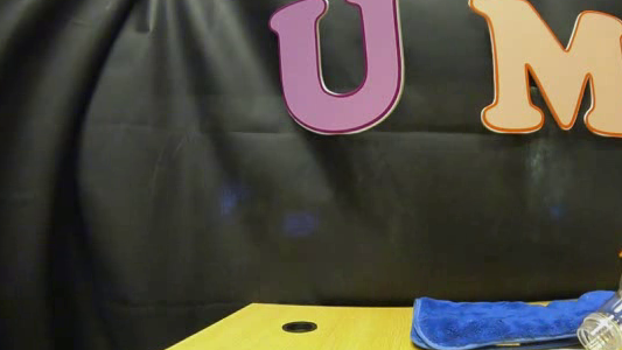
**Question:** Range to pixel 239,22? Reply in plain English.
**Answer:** Along the camera's viewing axis, pixel 239,22 is 710 millimetres out.

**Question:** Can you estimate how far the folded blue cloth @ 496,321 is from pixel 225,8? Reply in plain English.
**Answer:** A straight line from pixel 225,8 to the folded blue cloth @ 496,321 would be 806 millimetres long.

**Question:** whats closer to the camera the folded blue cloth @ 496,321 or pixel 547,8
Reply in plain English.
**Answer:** Between the folded blue cloth @ 496,321 and pixel 547,8, the lens is nearest to the folded blue cloth @ 496,321.

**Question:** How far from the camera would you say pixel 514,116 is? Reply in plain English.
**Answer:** Seen from the camera, pixel 514,116 lies at a depth of 541 millimetres.

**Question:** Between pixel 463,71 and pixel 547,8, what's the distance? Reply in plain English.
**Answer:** The Euclidean distance from pixel 463,71 to pixel 547,8 measures 251 millimetres.

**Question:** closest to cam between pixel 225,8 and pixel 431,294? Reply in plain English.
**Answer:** Between pixel 431,294 and pixel 225,8, the nearer to the camera turns out to be pixel 431,294.

